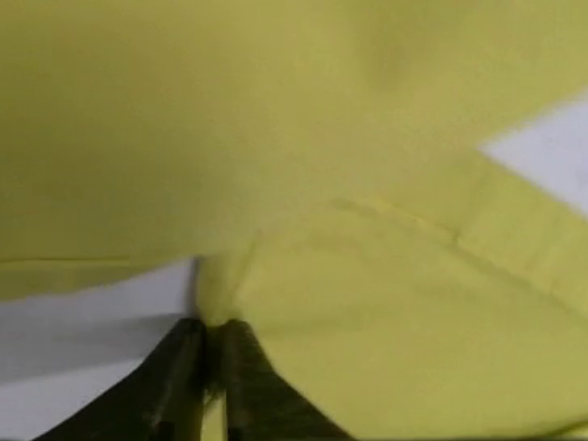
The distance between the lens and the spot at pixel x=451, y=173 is 15.3 cm.
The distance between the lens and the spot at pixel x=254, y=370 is 10.5 cm.
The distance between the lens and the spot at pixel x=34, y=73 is 11.4 cm.
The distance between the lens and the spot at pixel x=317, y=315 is 15.2 cm.
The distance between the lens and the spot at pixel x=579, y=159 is 16.3 cm.
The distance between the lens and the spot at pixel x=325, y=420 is 8.4 cm.
